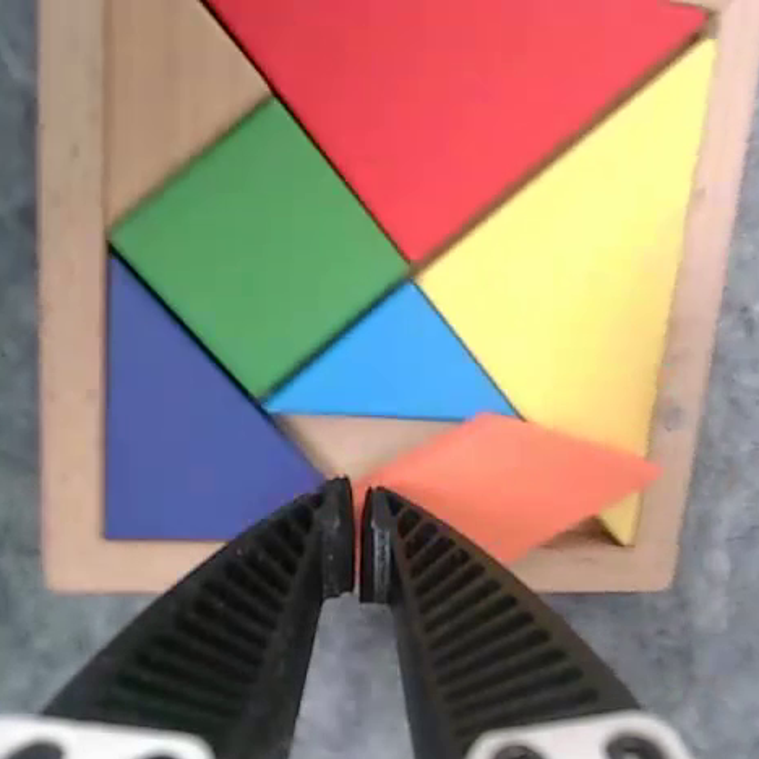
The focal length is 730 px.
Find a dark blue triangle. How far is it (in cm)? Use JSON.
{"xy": [179, 428], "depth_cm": 12.6}
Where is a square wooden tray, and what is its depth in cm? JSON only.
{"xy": [70, 325], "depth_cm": 11.9}
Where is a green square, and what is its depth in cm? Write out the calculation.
Pixel: (260, 244)
Edges: (188, 165), (332, 338)
Size in pixels = √((332 − 188)² + (338 − 165)²) = 225 px
Physical size ≈ 3.6 cm
Depth = focal length × physical size ÷ size in pixels = 730 × 3.6 ÷ 225 = 11.7 cm
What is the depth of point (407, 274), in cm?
12.7
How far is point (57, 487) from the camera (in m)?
0.12
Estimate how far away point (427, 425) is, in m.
0.14
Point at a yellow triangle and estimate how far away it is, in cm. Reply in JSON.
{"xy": [608, 276], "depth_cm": 13.6}
